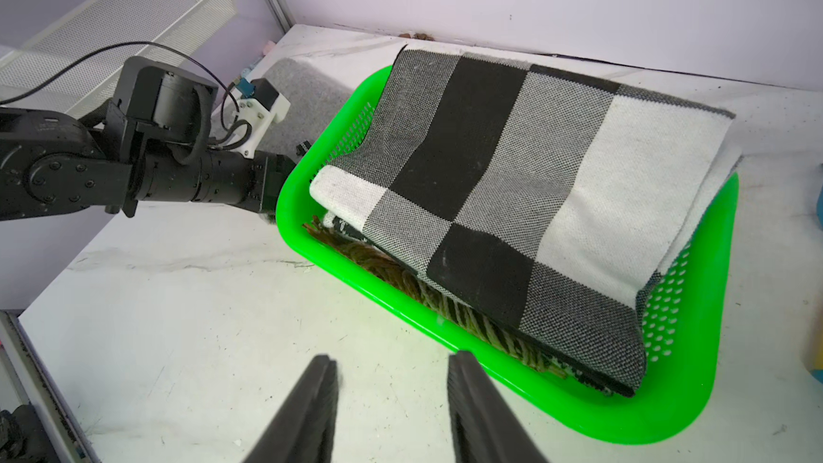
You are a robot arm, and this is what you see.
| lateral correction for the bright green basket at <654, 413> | Right |
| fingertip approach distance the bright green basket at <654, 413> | 5.7 cm |
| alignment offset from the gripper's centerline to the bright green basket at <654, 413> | 16.2 cm right; 11.4 cm down |
